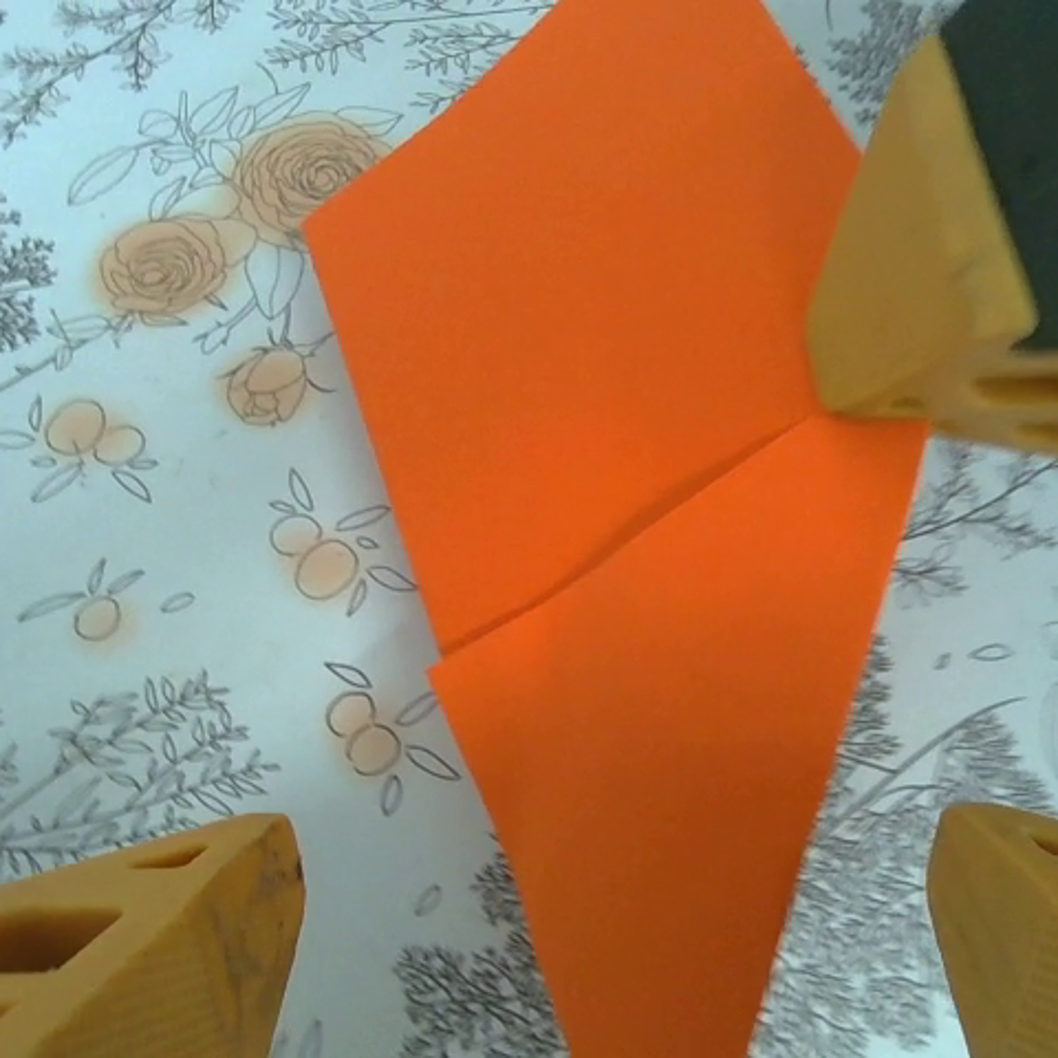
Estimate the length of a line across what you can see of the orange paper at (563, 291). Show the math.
Actual size: about 9.7 cm
Endpoints: (370, 426), (828, 107)
Apparent size = sqrt((828 - 370)^2 + (426 - 107)^2) = 558 px
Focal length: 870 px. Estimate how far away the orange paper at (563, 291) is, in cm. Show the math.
Depth = focal length * actual size / apparent size = 870 * 9.7 / 558 = 15.1 cm
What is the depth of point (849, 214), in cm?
10.2
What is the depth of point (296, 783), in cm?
15.8
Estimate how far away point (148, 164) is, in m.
0.204
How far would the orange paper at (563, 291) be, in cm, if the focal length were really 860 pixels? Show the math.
Depth = focal length * actual size / apparent size = 860 * 9.7 / 558 = 14.9 cm
